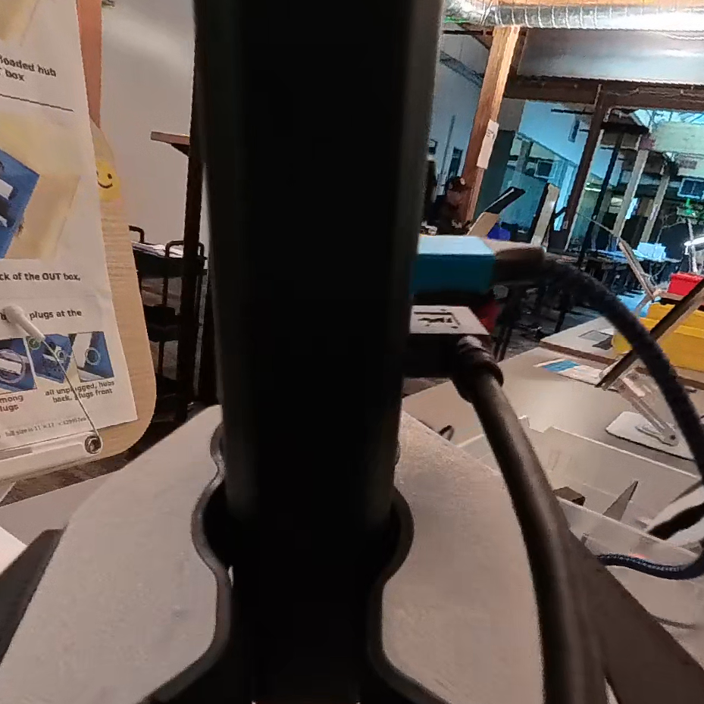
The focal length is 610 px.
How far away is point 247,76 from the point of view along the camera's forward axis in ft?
0.21

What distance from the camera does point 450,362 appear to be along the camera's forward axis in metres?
0.10

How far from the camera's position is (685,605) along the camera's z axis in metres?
0.57

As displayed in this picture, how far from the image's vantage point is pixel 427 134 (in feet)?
0.23

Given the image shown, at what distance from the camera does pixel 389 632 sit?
0.07 metres

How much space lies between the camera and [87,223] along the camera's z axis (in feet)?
1.35

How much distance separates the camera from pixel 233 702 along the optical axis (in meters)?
0.07

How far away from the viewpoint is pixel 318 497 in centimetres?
8.1
